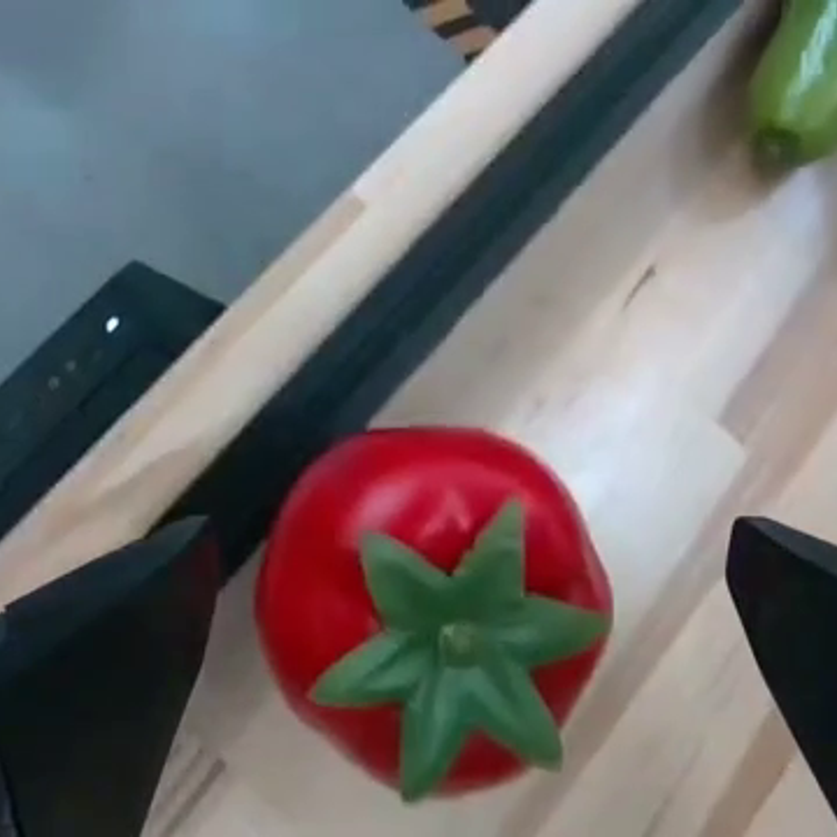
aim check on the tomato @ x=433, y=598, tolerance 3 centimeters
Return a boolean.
true

